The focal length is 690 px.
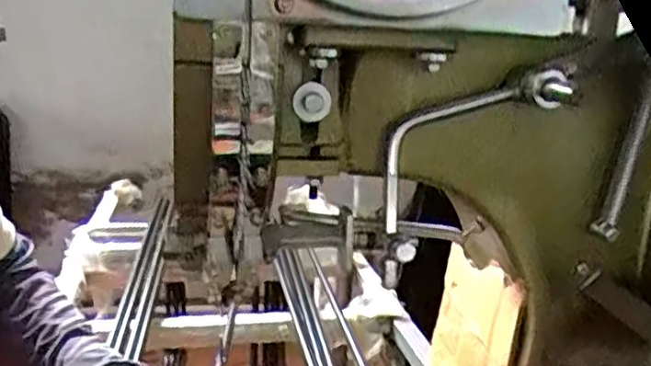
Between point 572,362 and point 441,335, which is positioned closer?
point 572,362

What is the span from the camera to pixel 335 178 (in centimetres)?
56.6

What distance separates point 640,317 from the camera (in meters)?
0.619

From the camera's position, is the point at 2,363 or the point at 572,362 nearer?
the point at 2,363

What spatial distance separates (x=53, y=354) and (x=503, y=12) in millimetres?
415

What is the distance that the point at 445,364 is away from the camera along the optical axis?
719mm

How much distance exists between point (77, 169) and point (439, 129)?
233.8cm

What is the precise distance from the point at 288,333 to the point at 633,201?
1.521 feet

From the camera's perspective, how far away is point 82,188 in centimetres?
270.4

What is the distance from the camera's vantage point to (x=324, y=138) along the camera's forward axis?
1.779ft

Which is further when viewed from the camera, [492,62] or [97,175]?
[97,175]

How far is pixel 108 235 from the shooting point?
3.484ft

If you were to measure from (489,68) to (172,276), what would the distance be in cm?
68.3

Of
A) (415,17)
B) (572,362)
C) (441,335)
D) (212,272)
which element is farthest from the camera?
(441,335)

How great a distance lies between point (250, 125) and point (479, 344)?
349mm

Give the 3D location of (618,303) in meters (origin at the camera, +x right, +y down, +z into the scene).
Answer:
(0.264, 0.109, 0.618)

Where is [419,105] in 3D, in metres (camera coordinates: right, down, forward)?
(0.075, -0.062, 0.543)

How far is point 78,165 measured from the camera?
2564 mm

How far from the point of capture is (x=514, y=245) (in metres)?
0.584

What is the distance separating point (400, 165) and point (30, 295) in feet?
1.078

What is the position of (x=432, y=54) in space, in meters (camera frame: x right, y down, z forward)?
(0.073, -0.088, 0.468)

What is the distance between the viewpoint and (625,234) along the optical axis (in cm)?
60.8

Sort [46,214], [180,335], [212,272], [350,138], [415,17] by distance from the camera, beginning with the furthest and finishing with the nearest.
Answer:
[46,214] > [180,335] > [350,138] > [212,272] > [415,17]
